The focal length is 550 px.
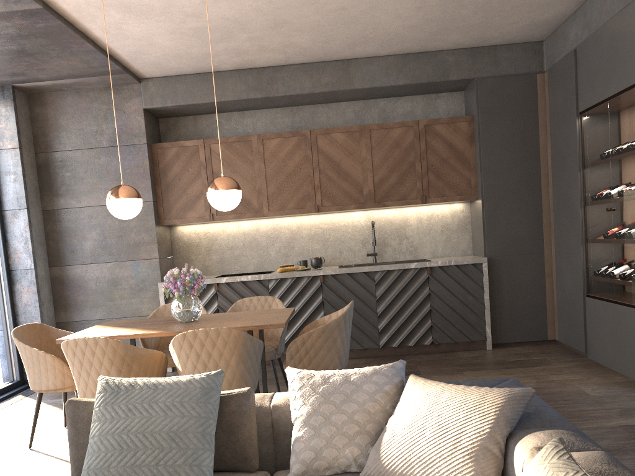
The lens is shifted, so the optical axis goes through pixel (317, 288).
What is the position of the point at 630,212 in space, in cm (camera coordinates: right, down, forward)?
(235, -57, 411)

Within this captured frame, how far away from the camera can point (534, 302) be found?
223 inches

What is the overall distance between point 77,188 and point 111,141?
613mm

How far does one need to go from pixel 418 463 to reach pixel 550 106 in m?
4.65

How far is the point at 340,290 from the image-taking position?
5.67 m

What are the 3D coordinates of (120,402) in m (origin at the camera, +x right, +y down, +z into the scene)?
(-0.76, 0.44, 2.12)

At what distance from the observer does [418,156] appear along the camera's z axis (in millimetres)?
5719

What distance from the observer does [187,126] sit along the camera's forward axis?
20.1 ft

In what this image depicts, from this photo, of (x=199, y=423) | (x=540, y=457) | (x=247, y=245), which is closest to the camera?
(x=540, y=457)

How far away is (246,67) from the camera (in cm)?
555

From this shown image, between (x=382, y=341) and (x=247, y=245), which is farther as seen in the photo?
(x=247, y=245)

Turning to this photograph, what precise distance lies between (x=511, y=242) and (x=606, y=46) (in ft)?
6.45

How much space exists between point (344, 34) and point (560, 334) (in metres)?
3.57

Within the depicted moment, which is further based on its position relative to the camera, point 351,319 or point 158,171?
point 158,171

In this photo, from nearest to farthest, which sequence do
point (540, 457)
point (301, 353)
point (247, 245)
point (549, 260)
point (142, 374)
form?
point (540, 457) → point (142, 374) → point (301, 353) → point (549, 260) → point (247, 245)

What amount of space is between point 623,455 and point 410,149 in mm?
3714

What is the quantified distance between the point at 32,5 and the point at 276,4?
5.57ft

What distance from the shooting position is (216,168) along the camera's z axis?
5.82 m

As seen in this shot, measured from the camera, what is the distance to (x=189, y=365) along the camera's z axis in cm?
304

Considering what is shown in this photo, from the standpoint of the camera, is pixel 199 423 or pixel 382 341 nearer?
pixel 199 423

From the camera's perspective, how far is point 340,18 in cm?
448

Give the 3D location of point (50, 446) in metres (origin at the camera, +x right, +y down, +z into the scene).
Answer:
(-1.84, 1.09, 3.77)

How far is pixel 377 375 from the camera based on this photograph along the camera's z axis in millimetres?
2235
